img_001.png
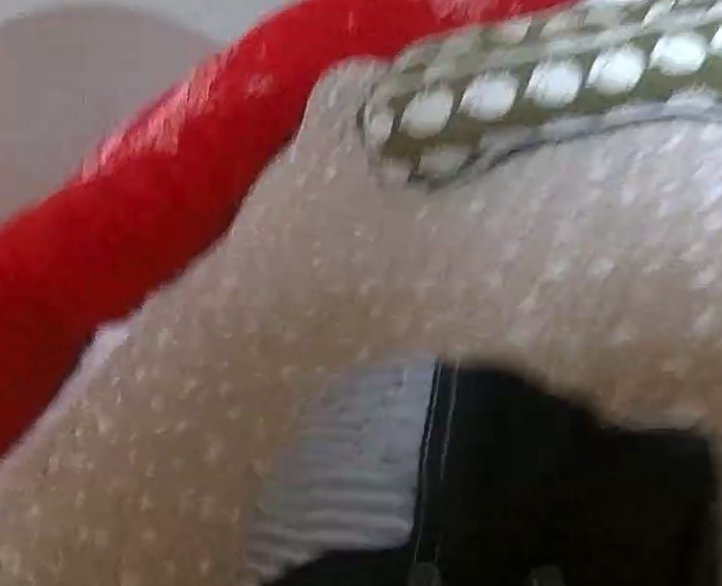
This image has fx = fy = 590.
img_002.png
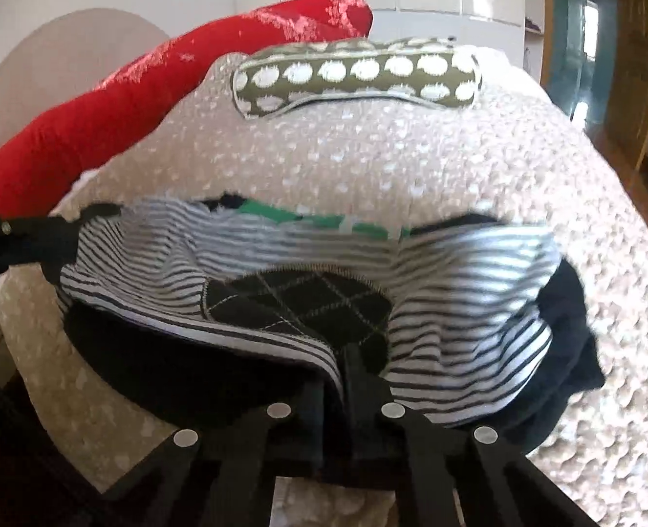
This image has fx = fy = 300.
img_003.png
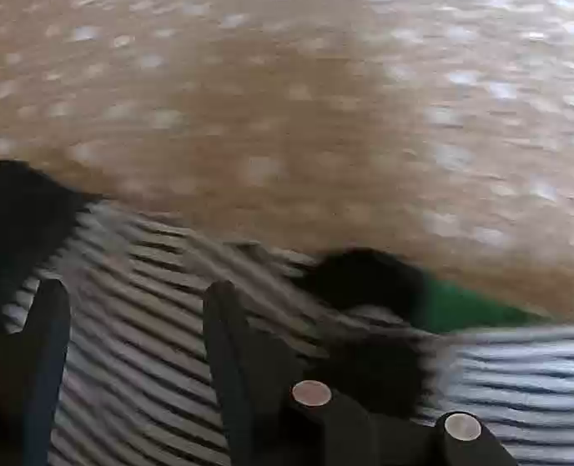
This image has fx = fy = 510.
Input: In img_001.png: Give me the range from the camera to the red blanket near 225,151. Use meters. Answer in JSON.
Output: {"result_m": 0.661}
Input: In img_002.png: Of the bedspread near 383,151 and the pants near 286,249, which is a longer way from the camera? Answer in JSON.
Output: {"result": "bedspread"}
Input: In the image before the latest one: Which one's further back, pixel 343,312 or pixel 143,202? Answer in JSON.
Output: {"result": "pixel 143,202"}
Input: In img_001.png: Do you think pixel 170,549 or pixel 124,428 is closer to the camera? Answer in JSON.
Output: {"result": "pixel 170,549"}
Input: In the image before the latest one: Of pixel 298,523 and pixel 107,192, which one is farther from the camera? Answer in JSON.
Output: {"result": "pixel 107,192"}
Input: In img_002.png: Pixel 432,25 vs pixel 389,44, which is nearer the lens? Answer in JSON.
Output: {"result": "pixel 389,44"}
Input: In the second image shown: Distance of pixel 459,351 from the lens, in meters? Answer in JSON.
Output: {"result_m": 0.117}
